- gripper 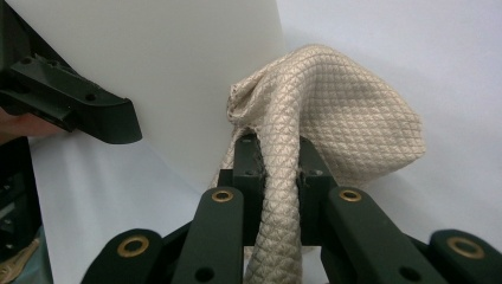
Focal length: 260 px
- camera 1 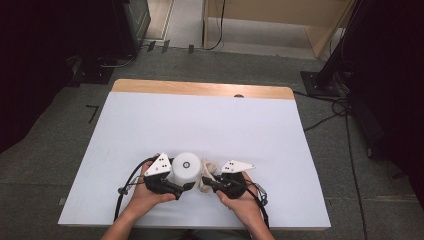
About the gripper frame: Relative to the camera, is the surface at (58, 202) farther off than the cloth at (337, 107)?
yes
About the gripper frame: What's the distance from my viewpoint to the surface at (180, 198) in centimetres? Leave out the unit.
16.3
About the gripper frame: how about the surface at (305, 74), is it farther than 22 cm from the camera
no
